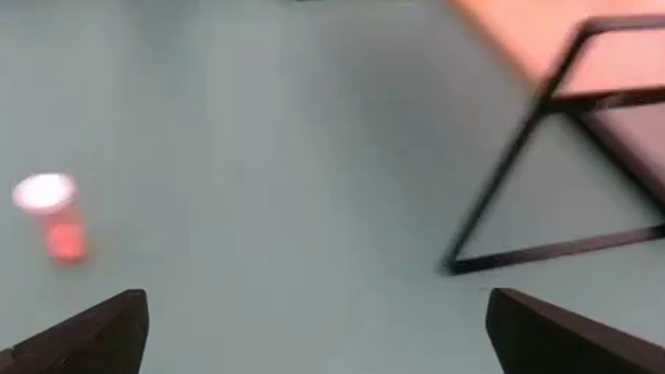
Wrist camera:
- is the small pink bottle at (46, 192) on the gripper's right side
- no
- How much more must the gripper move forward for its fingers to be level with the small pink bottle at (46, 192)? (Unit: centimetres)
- 15.8 cm
